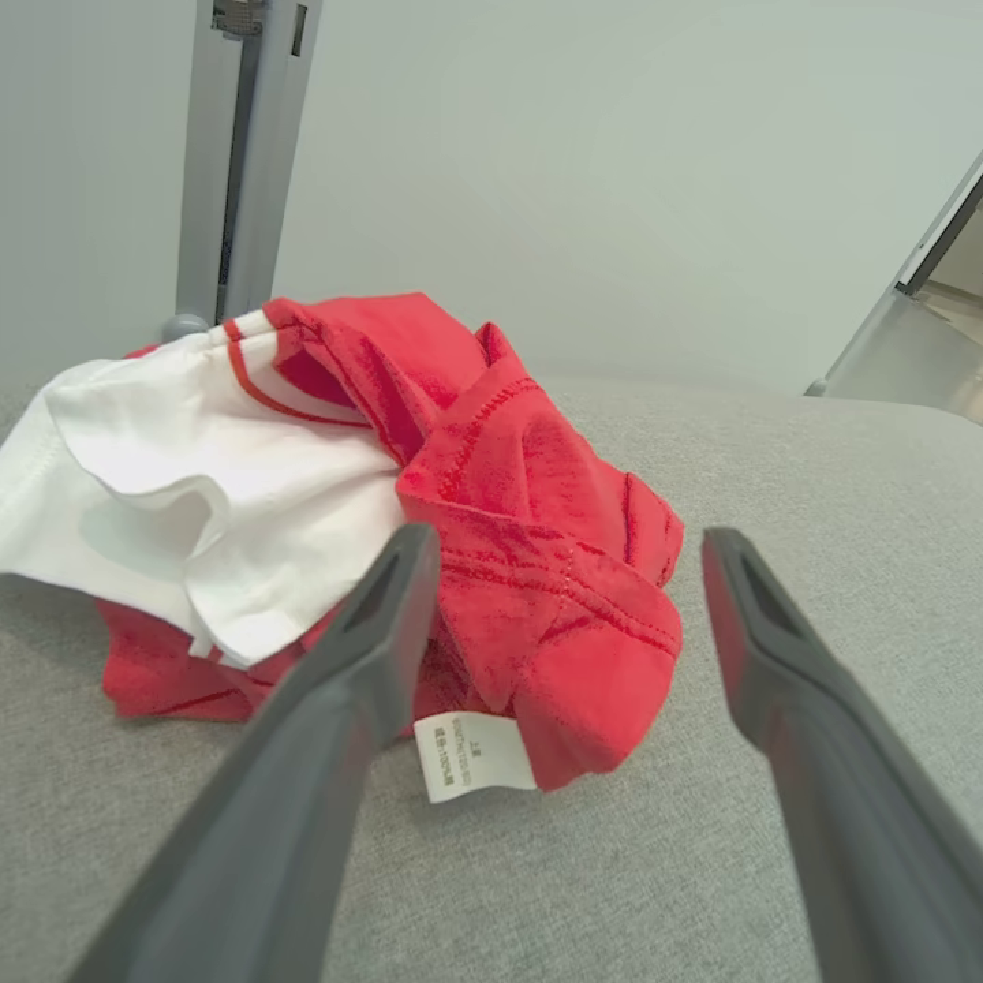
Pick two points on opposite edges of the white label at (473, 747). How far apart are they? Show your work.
True span: about 2.2 cm
Edges: (469, 712), (479, 789)
Apparent span = sqrt((479 - 469)^2 + (789 - 712)^2) = 78 px
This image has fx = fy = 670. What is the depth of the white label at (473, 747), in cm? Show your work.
Depth = focal length * true span / apparent span = 670 * 2.2 / 78 = 18.9 cm
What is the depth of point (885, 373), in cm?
261.5
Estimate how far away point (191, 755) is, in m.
0.197
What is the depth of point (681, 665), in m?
0.288
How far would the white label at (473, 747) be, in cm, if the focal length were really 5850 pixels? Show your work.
Depth = focal length * true span / apparent span = 5850 * 2.2 / 78 = 165.0 cm
